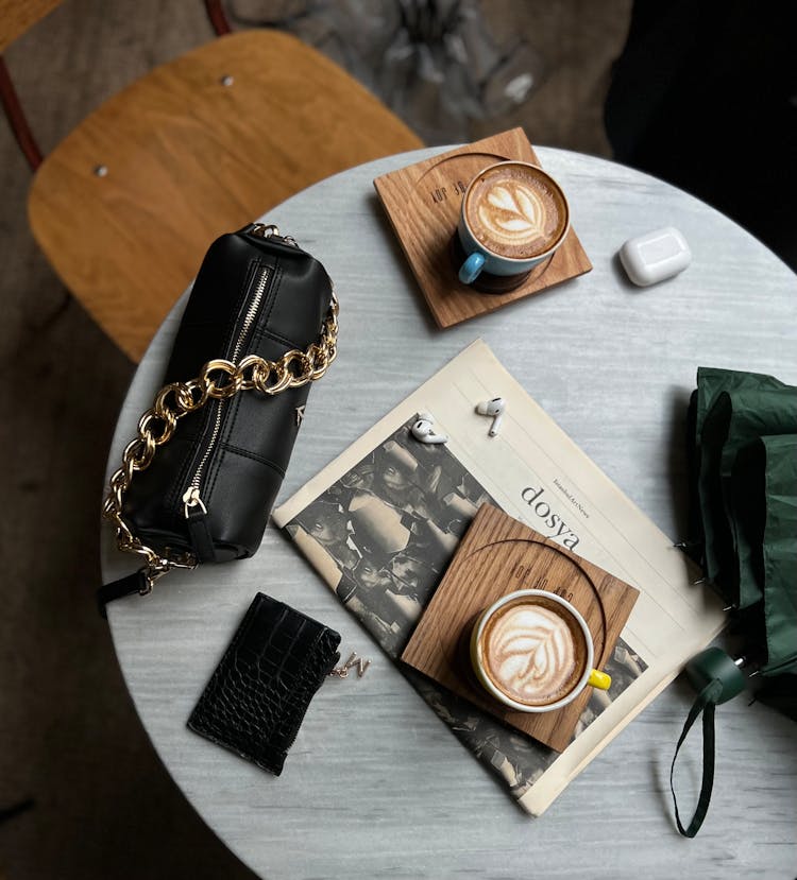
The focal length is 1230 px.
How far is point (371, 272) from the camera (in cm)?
108.9
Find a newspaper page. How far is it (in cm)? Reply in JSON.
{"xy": [423, 529], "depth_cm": 104.0}
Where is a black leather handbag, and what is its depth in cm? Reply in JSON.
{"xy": [223, 409], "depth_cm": 96.7}
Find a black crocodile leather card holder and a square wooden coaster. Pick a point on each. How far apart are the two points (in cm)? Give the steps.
Black crocodile leather card holder: pixel (265, 682), depth ≈ 99.7 cm
Square wooden coaster: pixel (497, 576), depth ≈ 101.7 cm
Offset in the image plane ≈ 20.7 cm
Depth offset = 101.7 − 99.7 = 2.0 cm
Straight-line distance = √(offset in the image plane² + depth offset²) = √(20.7² + 2.0²) = 20.8 cm
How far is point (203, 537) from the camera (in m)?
0.949
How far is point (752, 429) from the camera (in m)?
1.023
